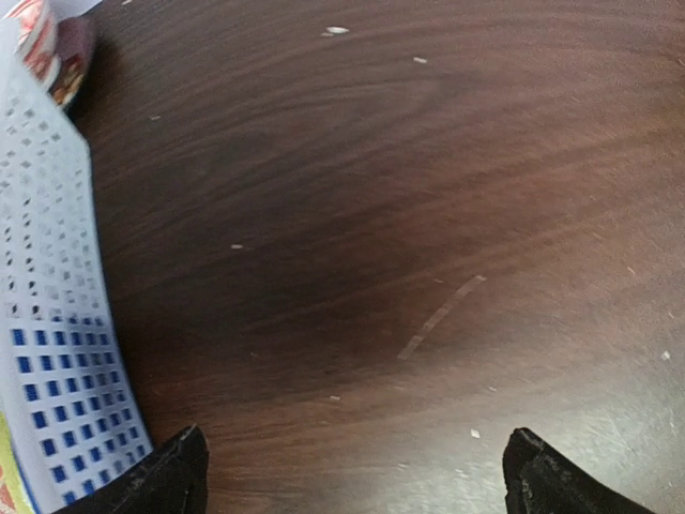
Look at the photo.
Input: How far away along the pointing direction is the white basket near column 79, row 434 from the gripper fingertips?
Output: 0.6 inches
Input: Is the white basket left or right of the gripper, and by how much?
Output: Left by 5.0 inches
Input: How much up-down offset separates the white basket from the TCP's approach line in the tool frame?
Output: Down by 1.3 inches
